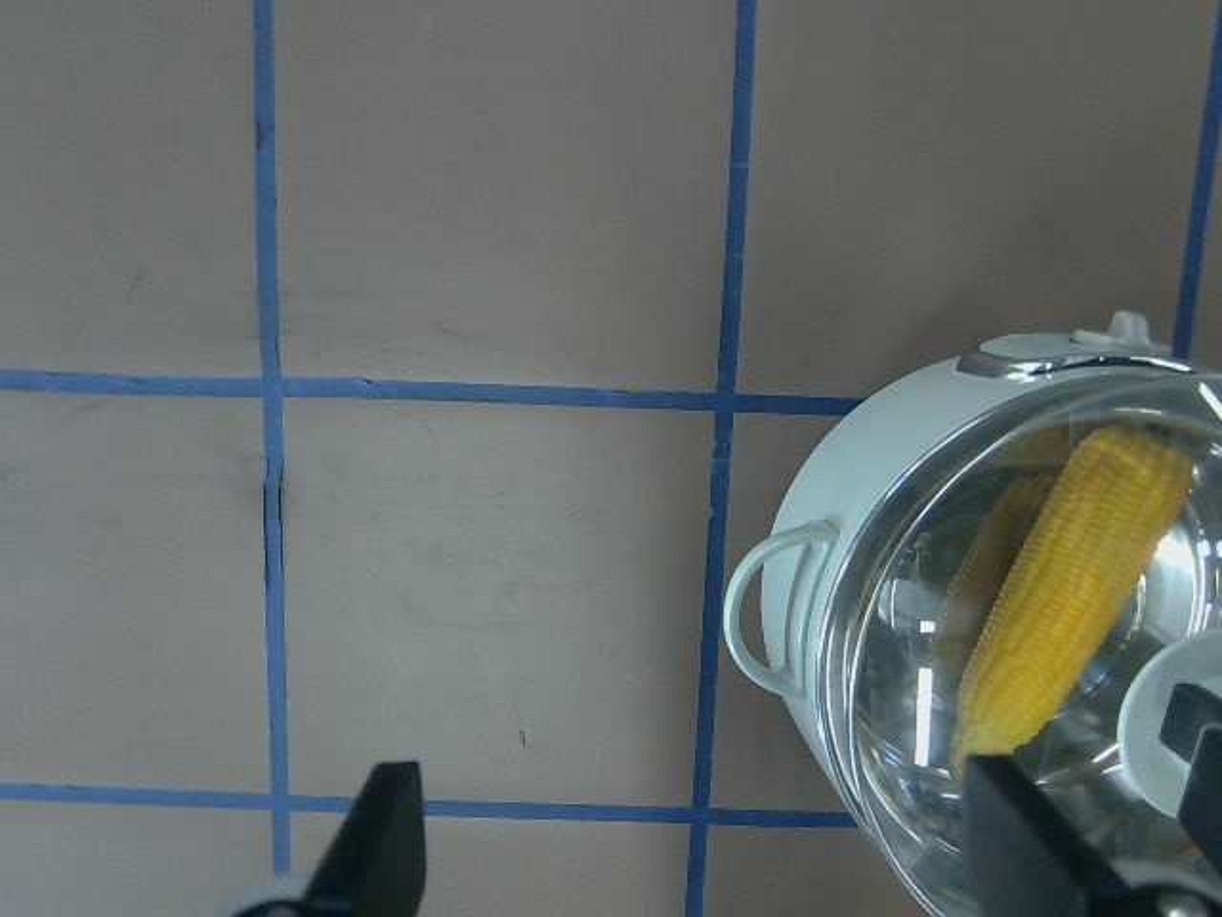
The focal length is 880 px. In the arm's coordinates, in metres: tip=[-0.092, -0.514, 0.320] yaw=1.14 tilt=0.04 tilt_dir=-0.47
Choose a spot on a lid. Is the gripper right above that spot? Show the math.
Lid: pixel (936, 553)
Going straight down, the gripper lands at: (640, 482)
Offset right in the image ≈ 0.150 m
Offset up in the image ≈ -0.032 m
Image right, in the arm's axes = (cos(yaw), sin(yaw)) = (cos(1.14), sin(1.14)) = (0.418, 0.909)
Image up, in the arm's axes = (-sin(yaw), cos(yaw)) = (-0.909, 0.418)
Move = offset right × image right + offset up × image up = 0.150 × (0.418, 0.909) + (-0.032) × (-0.909, 0.418) = (0.092, 0.123) m
Goal = tip + move = (-0.092, -0.514) + (0.092, 0.123) = (0.000, -0.391) m
Distance to move = √(0.092² + 0.123²) = 0.154 m
Lined up (within 0.02 m)? 0.154 ≥ 0.02, so no
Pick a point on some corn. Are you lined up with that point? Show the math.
Corn: pixel (1121, 488)
Going straight down, the gripper lands at: (640, 482)
Offset right in the image ≈ 0.208 m
Offset up in the image ≈ 0.011 m
Image right, in the arm's axes = (cos(yaw), sin(yaw)) = (cos(1.14), sin(1.14)) = (0.418, 0.909)
Image up, in the arm's axes = (-sin(yaw), cos(yaw)) = (-0.909, 0.418)
Move = offset right × image right + offset up × image up = 0.208 × (0.418, 0.909) + 0.011 × (-0.909, 0.418) = (0.077, 0.194) m
Goal = tip + move = (-0.092, -0.514) + (0.077, 0.194) = (-0.015, -0.320) m
Distance to move = √(0.077² + 0.194²) = 0.209 m
Lined up (within 0.02 m)? 0.209 ≥ 0.02, so no
